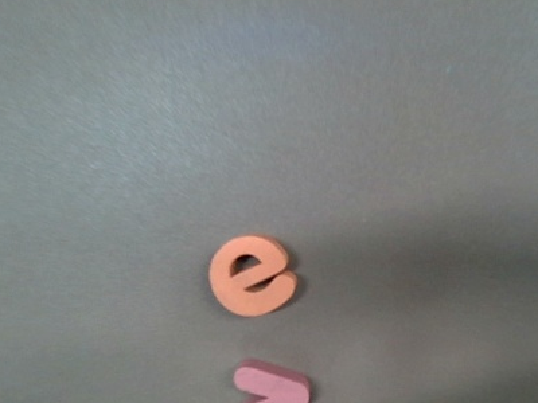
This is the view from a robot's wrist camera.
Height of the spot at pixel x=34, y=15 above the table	0.0 centimetres
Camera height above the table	16.9 centimetres
